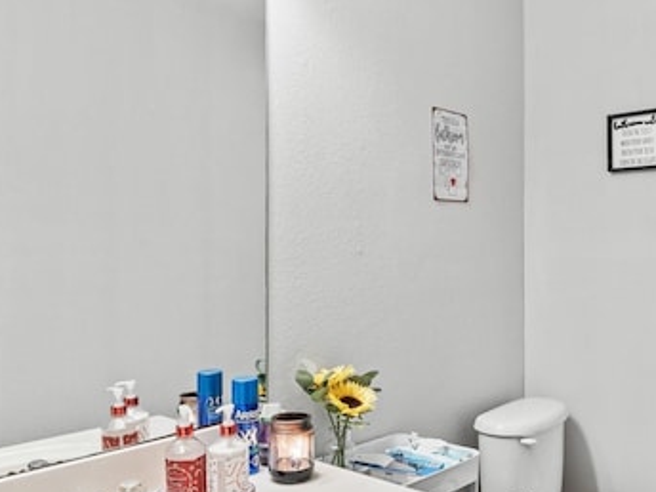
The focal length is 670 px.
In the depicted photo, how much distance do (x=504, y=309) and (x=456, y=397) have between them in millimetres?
453

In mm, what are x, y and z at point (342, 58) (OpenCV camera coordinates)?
(48, -548, 1981)

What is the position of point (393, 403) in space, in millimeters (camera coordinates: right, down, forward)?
(212, 497, 2109)

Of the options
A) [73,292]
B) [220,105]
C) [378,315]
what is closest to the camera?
[73,292]

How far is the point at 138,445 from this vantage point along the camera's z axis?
1.50 metres

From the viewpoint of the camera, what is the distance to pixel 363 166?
80.0 inches

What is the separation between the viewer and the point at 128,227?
1523 mm

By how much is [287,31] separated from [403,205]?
65cm

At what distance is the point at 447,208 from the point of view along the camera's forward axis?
234 centimetres

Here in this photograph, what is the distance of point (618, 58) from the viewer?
95.9 inches

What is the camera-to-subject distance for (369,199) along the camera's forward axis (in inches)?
80.6

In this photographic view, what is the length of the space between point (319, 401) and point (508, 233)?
4.03 ft

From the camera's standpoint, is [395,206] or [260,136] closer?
[260,136]

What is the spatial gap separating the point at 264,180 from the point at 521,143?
1.37m

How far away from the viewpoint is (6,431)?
52.9 inches

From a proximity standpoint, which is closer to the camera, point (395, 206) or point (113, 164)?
point (113, 164)

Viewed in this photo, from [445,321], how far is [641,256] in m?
0.79

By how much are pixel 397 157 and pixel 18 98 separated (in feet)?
3.66

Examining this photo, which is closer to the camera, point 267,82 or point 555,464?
point 267,82

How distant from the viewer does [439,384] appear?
7.48 ft

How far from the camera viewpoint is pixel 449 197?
2.33m

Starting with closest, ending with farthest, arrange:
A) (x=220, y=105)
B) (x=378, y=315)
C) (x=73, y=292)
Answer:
(x=73, y=292) < (x=220, y=105) < (x=378, y=315)

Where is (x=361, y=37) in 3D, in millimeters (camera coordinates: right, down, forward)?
(107, -631, 2041)
